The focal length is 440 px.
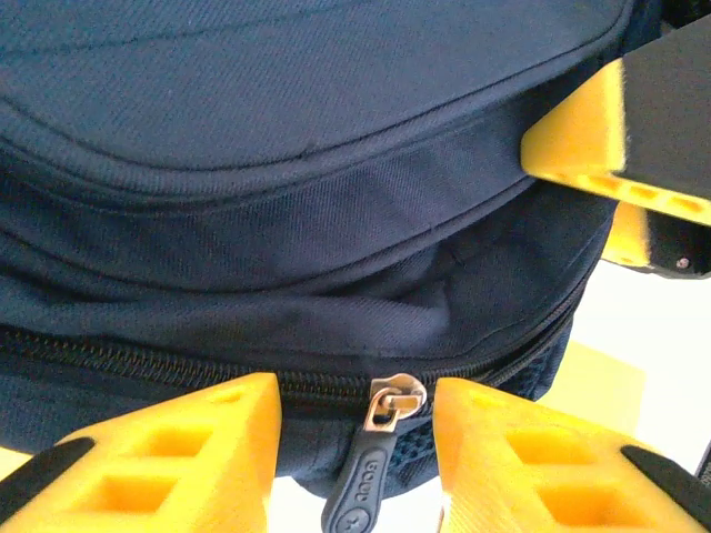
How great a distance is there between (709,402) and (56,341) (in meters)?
0.467

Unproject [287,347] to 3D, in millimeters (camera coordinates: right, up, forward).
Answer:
(-15, -19, 100)

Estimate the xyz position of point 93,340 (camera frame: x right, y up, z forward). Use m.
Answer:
(-0.052, -0.015, 0.086)

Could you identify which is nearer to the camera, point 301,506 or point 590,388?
point 301,506

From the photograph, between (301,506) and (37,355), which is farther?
(301,506)

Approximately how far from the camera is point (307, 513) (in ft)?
0.550

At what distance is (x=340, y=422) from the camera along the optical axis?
0.328 feet

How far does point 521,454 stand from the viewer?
7.2cm

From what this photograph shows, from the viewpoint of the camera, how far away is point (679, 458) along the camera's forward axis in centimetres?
33.6

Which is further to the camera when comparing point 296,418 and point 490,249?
point 490,249

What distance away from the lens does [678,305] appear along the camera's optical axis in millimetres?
338

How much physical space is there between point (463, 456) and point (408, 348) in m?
0.045

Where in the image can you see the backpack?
[333, 167]

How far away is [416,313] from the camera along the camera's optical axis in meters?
0.119

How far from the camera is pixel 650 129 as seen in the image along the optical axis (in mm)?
98

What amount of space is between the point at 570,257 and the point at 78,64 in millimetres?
144

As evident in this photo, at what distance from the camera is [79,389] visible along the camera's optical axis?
0.084m

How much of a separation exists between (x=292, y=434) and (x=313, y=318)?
0.087 feet
